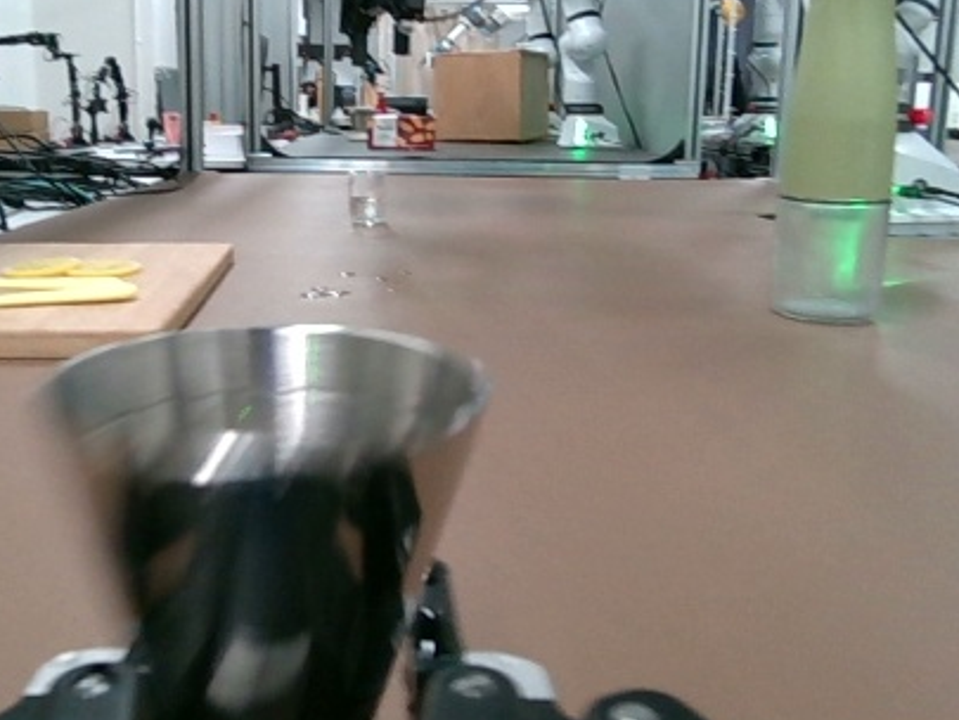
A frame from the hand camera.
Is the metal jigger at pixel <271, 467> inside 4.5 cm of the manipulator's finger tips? no
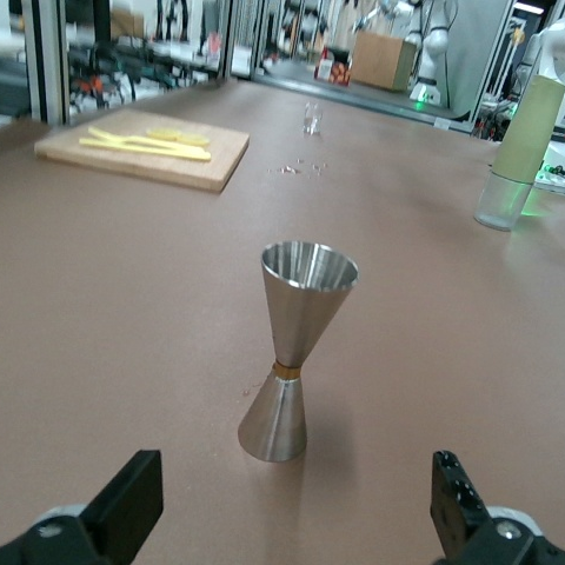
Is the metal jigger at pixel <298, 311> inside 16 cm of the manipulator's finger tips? yes
